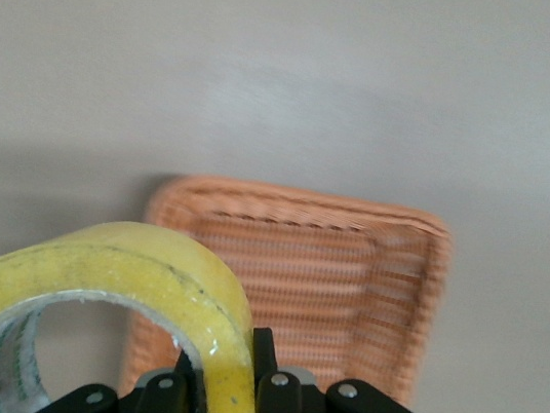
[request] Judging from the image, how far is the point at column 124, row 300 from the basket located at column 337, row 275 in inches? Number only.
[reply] 10.8
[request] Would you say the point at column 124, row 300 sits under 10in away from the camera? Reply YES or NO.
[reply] YES
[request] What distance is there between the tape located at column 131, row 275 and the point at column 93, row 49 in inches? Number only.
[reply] 9.1
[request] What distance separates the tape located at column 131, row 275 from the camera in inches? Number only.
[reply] 4.6
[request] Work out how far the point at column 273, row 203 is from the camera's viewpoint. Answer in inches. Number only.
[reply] 12.1
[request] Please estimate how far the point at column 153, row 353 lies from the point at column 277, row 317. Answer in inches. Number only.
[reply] 4.7
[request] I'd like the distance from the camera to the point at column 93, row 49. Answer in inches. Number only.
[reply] 11.1
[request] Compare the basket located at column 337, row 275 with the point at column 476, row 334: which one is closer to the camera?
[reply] basket located at column 337, row 275
